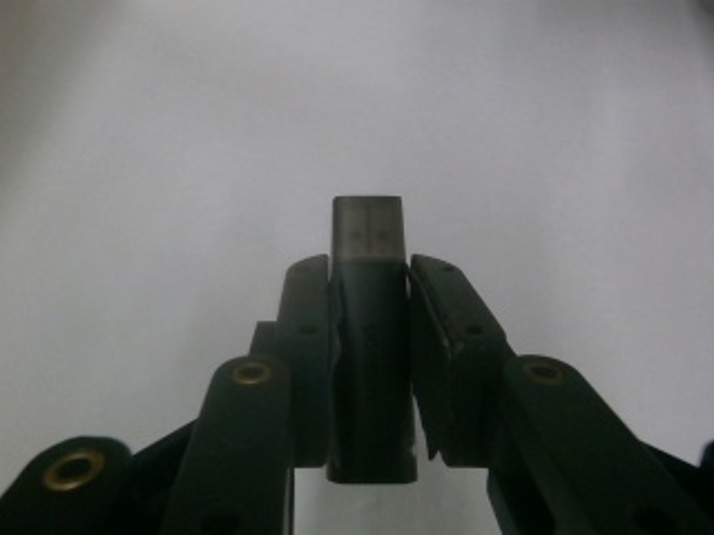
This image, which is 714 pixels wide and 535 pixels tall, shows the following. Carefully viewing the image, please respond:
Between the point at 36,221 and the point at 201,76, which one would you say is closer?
the point at 36,221

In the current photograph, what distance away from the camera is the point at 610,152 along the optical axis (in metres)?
0.21

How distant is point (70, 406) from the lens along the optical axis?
13.6 cm

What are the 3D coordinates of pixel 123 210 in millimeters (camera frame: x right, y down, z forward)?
(-83, -20, 167)

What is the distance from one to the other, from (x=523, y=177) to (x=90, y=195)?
0.17 m

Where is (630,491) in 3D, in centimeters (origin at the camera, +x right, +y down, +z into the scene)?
(2.6, 2.2, 4.8)

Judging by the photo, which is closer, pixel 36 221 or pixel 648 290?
pixel 36 221

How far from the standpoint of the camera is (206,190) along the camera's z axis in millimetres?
176

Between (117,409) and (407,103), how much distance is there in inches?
6.39

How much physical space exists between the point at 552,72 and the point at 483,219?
0.10 meters

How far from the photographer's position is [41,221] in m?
0.16

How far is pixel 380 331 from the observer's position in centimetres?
8.5

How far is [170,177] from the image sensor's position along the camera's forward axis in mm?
176

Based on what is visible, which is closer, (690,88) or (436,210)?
(436,210)

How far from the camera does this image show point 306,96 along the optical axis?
0.666 feet

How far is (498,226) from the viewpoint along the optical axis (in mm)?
188

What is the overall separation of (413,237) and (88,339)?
11.6 centimetres
